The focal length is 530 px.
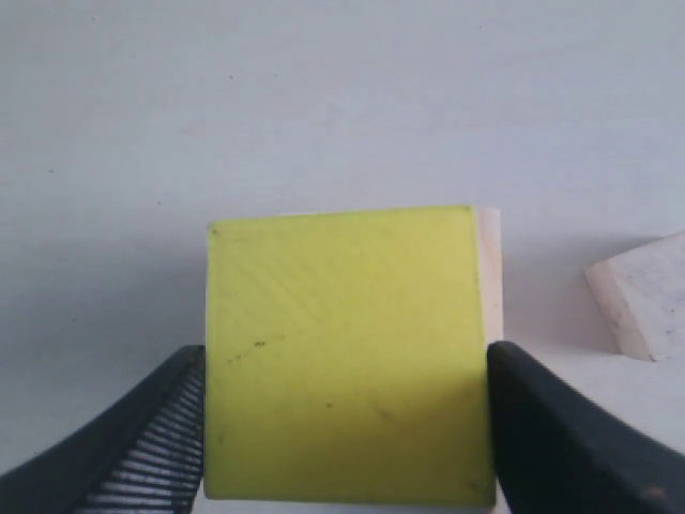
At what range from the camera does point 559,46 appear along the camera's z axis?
0.826 feet

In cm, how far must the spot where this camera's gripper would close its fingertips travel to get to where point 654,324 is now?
13.2

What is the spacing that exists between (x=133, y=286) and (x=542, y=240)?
0.213 m

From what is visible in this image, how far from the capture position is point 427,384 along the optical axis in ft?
0.346

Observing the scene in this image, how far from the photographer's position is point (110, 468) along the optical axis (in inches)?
2.86

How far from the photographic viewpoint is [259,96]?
28.7 centimetres

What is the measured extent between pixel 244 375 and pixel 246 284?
19 mm

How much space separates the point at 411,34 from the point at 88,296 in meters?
0.225

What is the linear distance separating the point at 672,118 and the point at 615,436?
0.206 m

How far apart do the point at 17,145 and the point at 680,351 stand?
0.356 m

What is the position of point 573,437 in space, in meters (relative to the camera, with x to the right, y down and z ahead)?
(0.035, 0.030, 0.079)

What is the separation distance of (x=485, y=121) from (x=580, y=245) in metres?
0.073

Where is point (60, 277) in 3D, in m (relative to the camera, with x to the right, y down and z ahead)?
(-0.160, 0.024, 0.303)

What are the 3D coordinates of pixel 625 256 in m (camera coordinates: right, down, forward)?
(0.105, 0.008, 0.197)

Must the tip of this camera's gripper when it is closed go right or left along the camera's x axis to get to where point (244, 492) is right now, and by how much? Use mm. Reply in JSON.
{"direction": "left", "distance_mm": 21}

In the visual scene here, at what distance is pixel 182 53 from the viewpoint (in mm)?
302

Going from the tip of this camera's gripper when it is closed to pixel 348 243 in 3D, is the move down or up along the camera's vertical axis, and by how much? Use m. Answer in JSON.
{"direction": "up", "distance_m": 0.032}

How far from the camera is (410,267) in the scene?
10.9 centimetres

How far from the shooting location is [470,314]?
0.107 meters

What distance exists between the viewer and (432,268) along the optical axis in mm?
109

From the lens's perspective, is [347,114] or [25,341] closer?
[347,114]

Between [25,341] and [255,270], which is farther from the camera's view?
[25,341]

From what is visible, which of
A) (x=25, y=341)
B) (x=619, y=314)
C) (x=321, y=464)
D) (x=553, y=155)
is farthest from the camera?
(x=25, y=341)

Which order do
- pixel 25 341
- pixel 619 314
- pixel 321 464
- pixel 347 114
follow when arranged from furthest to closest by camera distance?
1. pixel 25 341
2. pixel 347 114
3. pixel 619 314
4. pixel 321 464

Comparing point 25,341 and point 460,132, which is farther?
point 25,341

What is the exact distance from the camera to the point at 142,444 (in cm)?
8.3

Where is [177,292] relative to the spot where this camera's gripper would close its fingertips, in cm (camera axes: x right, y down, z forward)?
(-8.9, -0.3, 16.4)
